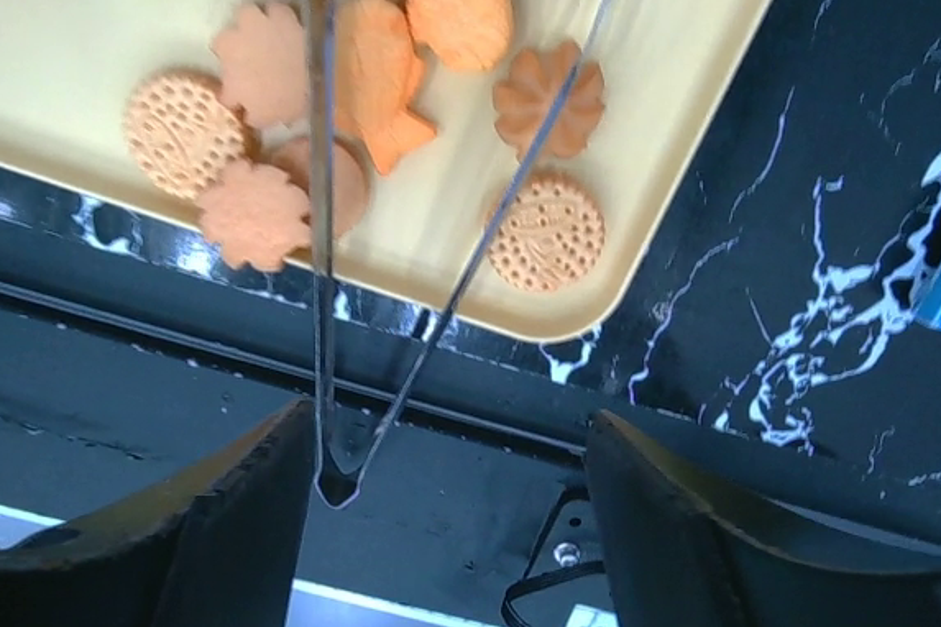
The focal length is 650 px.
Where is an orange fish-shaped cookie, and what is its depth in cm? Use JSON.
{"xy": [378, 73], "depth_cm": 22.9}
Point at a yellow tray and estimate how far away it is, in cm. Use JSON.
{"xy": [36, 56], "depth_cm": 24.5}
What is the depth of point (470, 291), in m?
0.282
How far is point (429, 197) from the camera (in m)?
0.265
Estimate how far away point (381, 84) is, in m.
0.232
